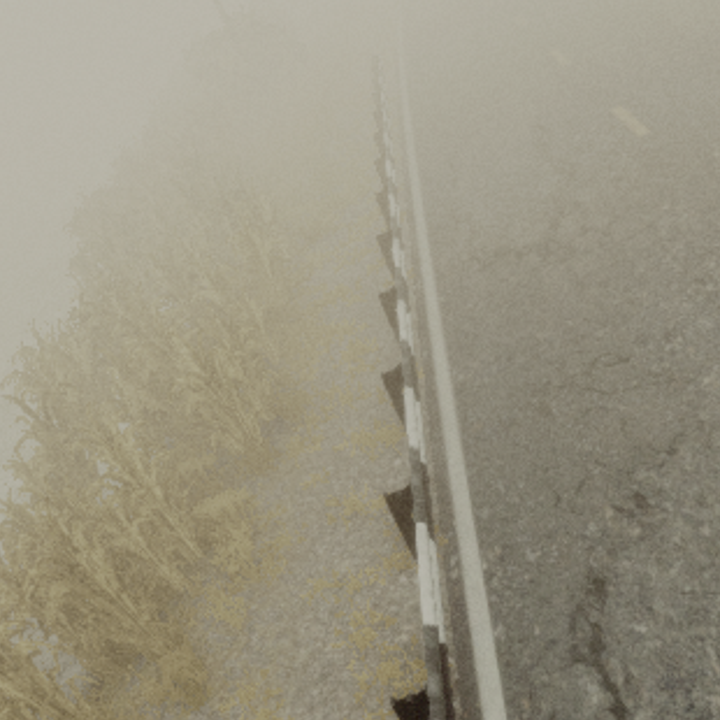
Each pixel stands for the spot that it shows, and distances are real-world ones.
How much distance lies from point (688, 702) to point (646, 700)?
24 centimetres

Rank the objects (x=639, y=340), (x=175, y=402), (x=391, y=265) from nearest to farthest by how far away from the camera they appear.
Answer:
(x=639, y=340), (x=175, y=402), (x=391, y=265)

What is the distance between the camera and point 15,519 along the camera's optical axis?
8810mm

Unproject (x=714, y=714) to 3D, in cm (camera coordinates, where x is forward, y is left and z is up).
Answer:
(462, -214, -218)

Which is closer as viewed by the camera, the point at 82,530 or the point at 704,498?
the point at 704,498

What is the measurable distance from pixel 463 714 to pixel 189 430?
6.22 m

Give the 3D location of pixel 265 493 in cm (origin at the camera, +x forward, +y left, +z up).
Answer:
(875, 115, -162)

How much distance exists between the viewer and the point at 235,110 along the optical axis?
29224 mm

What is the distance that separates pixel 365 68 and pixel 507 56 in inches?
409

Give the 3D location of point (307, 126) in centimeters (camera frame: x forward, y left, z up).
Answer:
(2230, 164, 667)

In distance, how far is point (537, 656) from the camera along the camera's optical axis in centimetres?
542

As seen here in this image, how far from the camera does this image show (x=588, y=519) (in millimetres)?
6323

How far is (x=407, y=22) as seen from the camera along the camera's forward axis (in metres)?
33.5

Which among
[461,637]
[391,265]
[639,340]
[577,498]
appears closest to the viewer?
[461,637]

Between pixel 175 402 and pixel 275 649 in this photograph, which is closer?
pixel 275 649

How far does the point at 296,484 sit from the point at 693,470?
4212 mm

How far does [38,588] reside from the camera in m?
6.51

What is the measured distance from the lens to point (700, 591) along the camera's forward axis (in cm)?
537

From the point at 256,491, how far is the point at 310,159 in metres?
13.5

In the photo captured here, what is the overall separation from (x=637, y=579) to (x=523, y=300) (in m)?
4.74

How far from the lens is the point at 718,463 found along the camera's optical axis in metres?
6.28

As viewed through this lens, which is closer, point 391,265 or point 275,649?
point 275,649
